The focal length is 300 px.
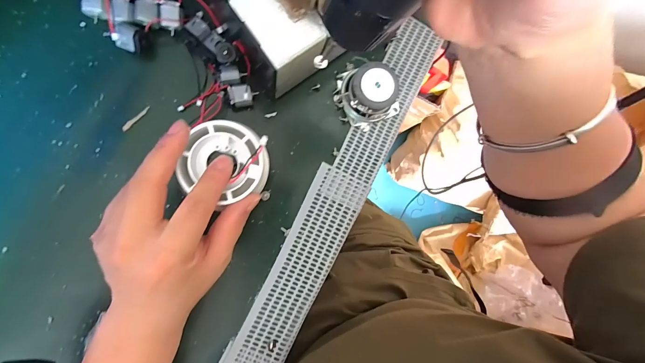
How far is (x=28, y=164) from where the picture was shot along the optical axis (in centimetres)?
24.5

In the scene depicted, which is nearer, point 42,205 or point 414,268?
point 42,205

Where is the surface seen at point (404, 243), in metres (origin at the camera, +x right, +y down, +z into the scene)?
(0.130, 0.098, 0.473)

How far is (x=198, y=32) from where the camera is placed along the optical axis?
10.16 inches

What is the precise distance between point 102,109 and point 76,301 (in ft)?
0.539

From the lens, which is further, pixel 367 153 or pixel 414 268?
pixel 414 268

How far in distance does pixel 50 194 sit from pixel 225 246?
6.66 inches

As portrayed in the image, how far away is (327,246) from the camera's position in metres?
0.290

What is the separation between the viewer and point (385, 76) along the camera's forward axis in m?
0.277

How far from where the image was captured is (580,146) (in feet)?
0.585

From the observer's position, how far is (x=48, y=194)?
0.247 m

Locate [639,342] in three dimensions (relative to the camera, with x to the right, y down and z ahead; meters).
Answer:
(0.155, 0.079, 0.147)

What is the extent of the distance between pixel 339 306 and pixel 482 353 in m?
0.177

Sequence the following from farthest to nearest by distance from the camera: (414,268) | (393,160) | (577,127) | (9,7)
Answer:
(393,160) → (414,268) → (9,7) → (577,127)

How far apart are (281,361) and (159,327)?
0.128m

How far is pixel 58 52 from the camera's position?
0.819 ft

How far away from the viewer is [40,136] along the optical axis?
0.807 ft

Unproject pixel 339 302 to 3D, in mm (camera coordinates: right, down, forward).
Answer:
(18, 134, 334)

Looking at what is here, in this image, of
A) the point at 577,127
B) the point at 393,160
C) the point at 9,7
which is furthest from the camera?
the point at 393,160

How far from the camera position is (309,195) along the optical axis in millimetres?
289

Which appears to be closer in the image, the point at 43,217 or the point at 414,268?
the point at 43,217

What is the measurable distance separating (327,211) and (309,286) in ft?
0.240
